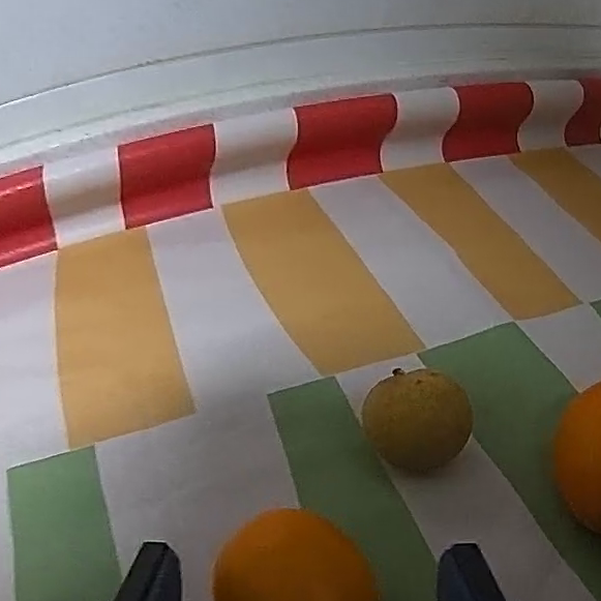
- To push the striped cloth @ [109, 355] off the farther of the photo's left and right edges, which side of it do I poke, right or left?
- left
- If the arm swaps the places of the small brown-green fruit @ [416, 419] and the small orange @ [297, 588], which way does the small orange @ [297, 588] travel in the image, right or left?
- right
- Is the x-value of the small orange @ [297, 588] larger than that of the small brown-green fruit @ [416, 419] in the image?
- no
